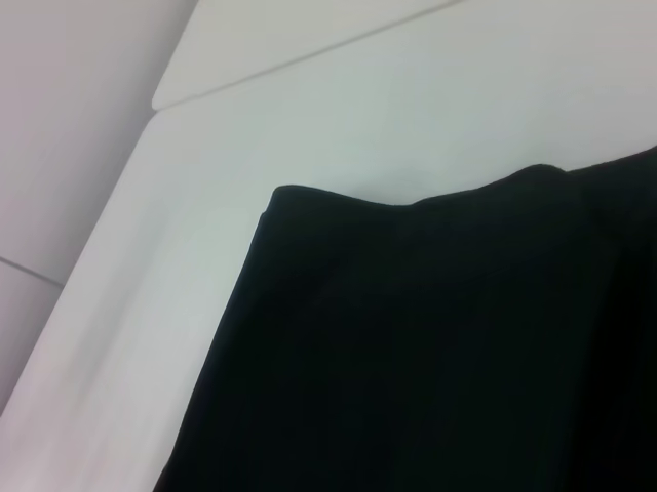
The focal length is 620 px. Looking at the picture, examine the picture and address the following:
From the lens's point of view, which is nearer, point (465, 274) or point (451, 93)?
point (465, 274)

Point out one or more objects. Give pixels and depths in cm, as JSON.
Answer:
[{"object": "table", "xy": [309, 134], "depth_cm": 44.1}, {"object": "shirt", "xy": [432, 349], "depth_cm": 27.1}]

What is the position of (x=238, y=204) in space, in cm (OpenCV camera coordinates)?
(-7.2, -3.3, 46.9)

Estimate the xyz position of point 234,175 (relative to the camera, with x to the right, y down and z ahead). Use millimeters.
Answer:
(-80, -58, 495)

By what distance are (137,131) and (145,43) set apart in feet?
0.349

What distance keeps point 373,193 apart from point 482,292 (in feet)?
0.380

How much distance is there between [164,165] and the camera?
60.9 centimetres

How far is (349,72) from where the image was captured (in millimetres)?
442

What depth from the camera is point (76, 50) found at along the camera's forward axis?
707 millimetres

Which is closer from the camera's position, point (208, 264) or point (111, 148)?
point (208, 264)

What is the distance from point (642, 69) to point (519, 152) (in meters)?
0.061

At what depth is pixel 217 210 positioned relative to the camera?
1.605ft

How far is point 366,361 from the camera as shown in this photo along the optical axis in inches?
11.41

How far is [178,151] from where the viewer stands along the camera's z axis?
602mm

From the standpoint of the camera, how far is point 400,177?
1.148ft

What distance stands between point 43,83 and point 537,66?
1.866ft

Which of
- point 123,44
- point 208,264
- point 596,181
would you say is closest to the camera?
point 596,181

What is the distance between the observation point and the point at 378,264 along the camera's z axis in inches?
12.34
